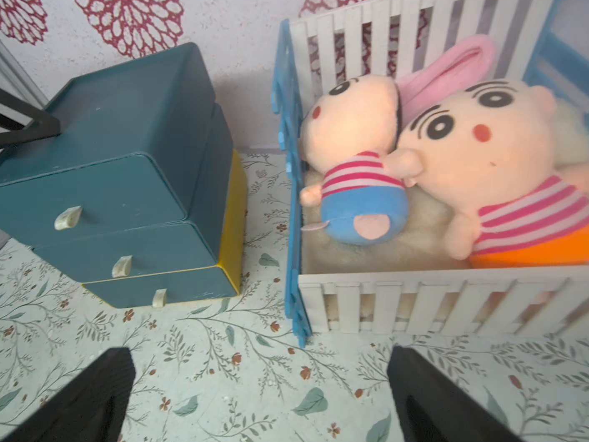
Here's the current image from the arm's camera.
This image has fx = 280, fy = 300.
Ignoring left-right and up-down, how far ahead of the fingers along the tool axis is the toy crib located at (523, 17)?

31.1 cm

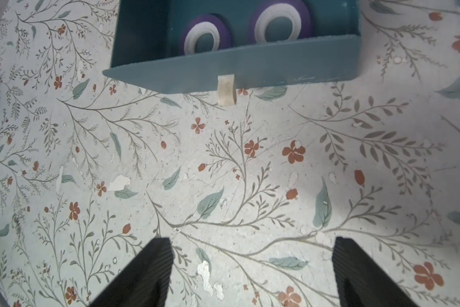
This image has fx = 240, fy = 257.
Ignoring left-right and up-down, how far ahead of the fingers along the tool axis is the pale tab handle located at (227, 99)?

9.8 cm

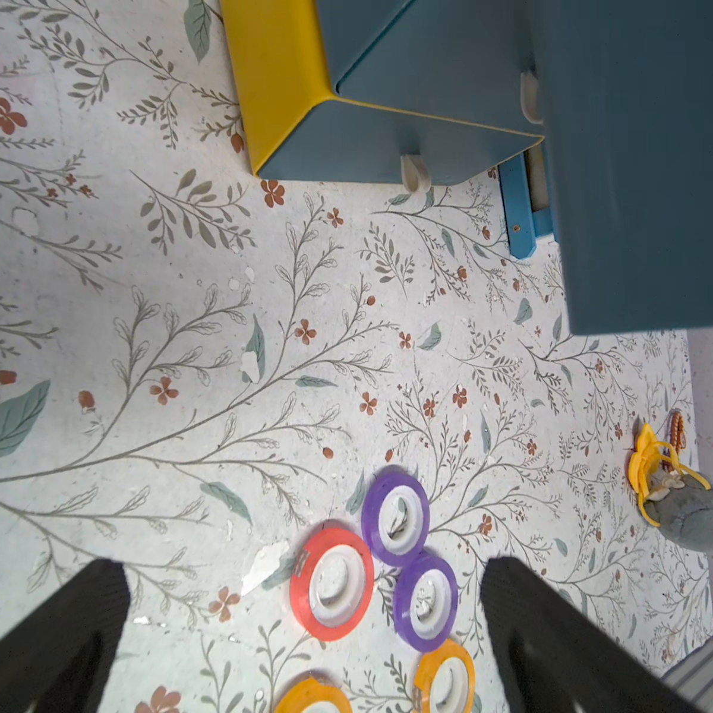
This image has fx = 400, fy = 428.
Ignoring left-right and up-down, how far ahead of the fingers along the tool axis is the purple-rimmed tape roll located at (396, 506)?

12.8 cm

